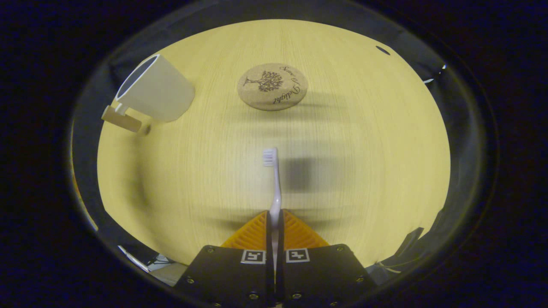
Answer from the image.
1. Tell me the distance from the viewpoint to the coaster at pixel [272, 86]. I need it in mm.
160mm
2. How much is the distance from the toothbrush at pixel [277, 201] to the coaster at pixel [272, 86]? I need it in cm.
16.3cm
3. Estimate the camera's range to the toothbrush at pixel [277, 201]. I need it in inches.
5.7in
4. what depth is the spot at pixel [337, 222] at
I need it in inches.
5.6in
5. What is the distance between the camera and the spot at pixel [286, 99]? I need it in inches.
6.2in
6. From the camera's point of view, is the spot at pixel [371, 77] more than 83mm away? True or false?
True
